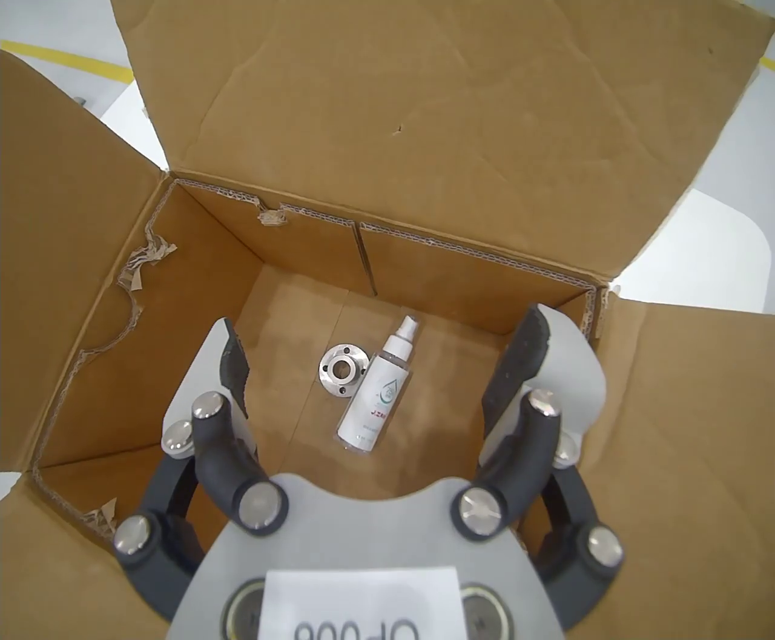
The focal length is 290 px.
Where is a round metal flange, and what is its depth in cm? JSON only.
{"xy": [342, 365], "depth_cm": 30.9}
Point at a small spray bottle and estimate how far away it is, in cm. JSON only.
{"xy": [361, 423], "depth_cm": 25.6}
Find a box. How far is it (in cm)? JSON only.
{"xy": [461, 165], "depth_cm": 14.3}
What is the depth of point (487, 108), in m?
0.121
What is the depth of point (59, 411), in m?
0.180
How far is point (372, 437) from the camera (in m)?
0.259
